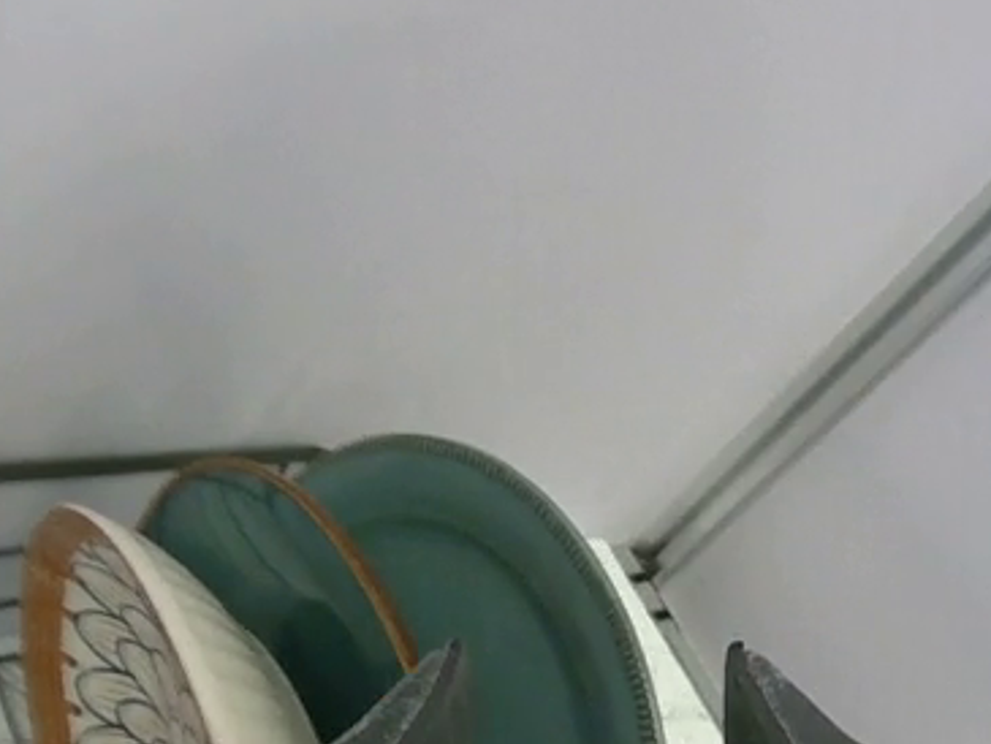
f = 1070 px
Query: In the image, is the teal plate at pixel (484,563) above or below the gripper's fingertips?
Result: The teal plate at pixel (484,563) appears above the gripper's fingertips in the image.
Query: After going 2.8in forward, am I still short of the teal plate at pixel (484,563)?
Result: yes
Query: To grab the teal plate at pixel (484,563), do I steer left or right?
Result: Easy: left.
